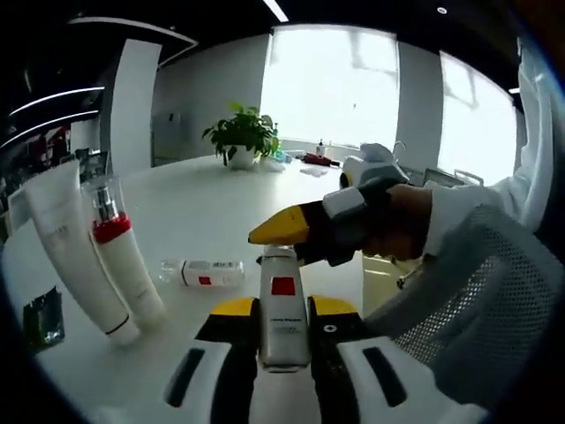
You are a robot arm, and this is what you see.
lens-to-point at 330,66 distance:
5.9 ft
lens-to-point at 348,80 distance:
5.9 ft
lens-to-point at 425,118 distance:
5.1 ft
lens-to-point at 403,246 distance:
0.5 ft
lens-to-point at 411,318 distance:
0.4 ft
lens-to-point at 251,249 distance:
1.0 ft
